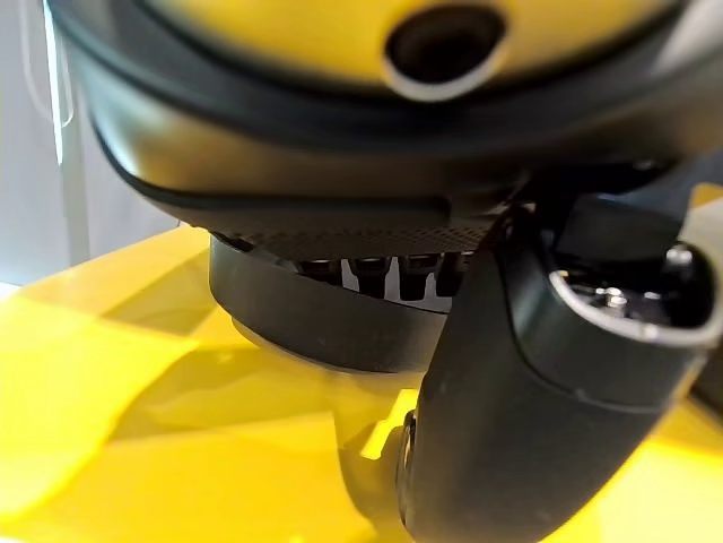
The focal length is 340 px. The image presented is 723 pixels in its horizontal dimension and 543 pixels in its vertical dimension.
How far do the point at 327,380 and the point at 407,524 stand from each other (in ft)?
0.214

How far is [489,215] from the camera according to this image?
0.063m

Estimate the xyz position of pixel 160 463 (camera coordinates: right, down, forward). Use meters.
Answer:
(-0.069, 0.056, 0.111)

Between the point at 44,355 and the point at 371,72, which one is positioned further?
the point at 44,355

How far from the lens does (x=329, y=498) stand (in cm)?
10.9

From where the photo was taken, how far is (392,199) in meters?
0.060

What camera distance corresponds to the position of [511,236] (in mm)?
59

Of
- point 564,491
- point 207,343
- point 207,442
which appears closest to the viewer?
point 564,491

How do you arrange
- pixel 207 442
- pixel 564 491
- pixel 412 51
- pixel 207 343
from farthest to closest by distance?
1. pixel 207 343
2. pixel 207 442
3. pixel 564 491
4. pixel 412 51

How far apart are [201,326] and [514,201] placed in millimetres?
150

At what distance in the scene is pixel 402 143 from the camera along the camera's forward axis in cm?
4.9

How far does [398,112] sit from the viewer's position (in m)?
0.047

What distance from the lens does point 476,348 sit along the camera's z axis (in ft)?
0.207

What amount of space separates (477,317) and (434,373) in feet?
0.065

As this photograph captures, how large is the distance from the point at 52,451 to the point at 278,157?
0.409ft

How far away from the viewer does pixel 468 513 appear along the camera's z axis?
0.240 feet

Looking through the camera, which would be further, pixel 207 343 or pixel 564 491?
pixel 207 343

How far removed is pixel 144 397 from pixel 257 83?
12.8cm

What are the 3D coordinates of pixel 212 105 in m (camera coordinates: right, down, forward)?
(-0.022, -0.025, 0.046)

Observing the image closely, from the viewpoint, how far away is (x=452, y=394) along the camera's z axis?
69mm

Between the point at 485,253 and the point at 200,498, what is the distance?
0.360 ft

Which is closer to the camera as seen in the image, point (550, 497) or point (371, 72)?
point (371, 72)

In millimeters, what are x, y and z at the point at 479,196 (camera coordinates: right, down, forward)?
(18, -16, 58)
